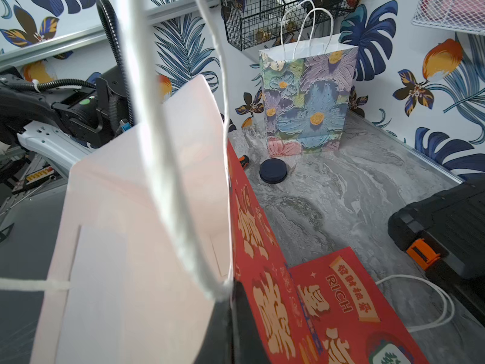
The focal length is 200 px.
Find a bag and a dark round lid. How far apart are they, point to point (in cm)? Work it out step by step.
Bag: at (307, 81), depth ≈ 49.9 cm
Dark round lid: at (273, 167), depth ≈ 60.3 cm
Offset in the image plane ≈ 20.2 cm
Depth offset = 60.3 − 49.9 = 10.4 cm
Total distance = √(offset in the image plane² + depth offset²) = √(20.2² + 10.4²) = 22.7 cm
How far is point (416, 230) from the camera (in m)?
0.36
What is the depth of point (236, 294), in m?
0.08
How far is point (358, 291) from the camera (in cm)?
36.7
